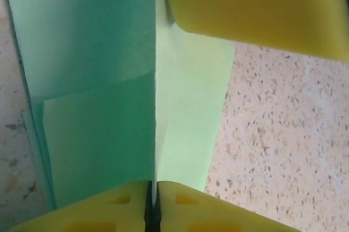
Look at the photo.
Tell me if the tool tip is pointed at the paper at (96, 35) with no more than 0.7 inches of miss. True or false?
false
